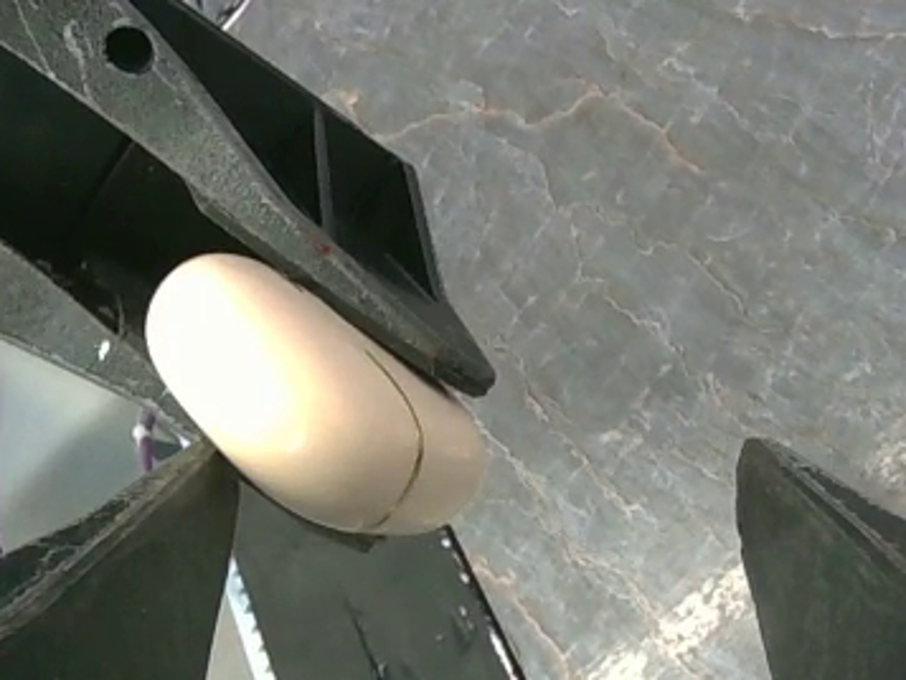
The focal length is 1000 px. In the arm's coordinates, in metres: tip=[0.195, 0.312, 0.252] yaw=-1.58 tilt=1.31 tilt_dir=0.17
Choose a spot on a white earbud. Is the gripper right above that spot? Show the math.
White earbud: at (328, 425)
Going straight down, the gripper lands at: (487, 465)
Offset right in the picture ≈ -0.006 m
Offset up in the picture ≈ 0.000 m
Picture right, in the arm's axes = (cos(yaw), sin(yaw)) = (cos(-1.58), sin(-1.58)) = (-0.009, -1.000)
Picture up, in the arm's axes = (-sin(yaw), cos(yaw)) = (1.000, -0.009)
Move = offset right × picture right + offset up × picture up = -0.006 × (-0.009, -1.000) + 0.000 × (1.000, -0.009) = (0.000, 0.006) m
Target = tip + move = (0.195, 0.312) + (0.000, 0.006) = (0.195, 0.318) m
Length of the move = √(0.000² + 0.006²) = 0.006 m
Lined up (within 0.02 m)? 0.006 < 0.02, so yes
